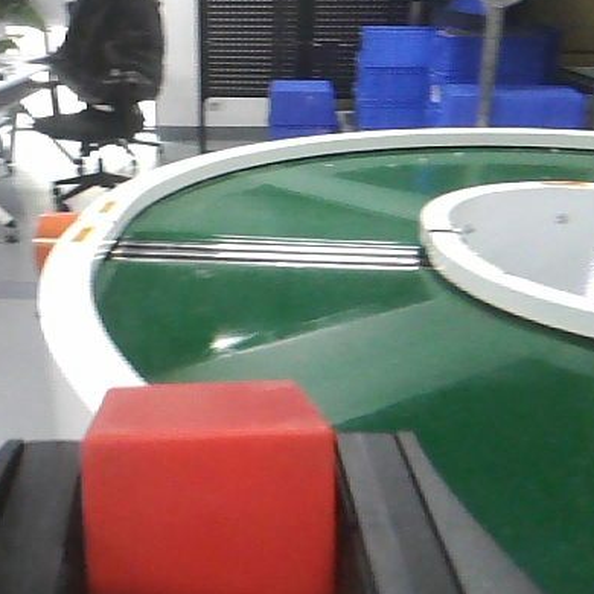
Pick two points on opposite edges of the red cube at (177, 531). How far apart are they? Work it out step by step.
Actual size ~ 3.5 cm
Edge pixels: (85, 535), (337, 526)
Apparent size = sqrt((337 - 85)**2 + (535 - 526)**2) = 252 px
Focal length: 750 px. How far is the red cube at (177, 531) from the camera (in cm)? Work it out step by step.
Distance from the camera = focal length * actual size / apparent size = 750 * 3.5 / 252 = 10.4 cm
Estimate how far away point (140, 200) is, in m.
1.367
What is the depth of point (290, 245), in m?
1.207
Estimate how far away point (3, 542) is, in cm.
9.6
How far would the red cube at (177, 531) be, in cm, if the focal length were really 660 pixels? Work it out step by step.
Distance from the camera = focal length * actual size / apparent size = 660 * 3.5 / 252 = 9.2 cm
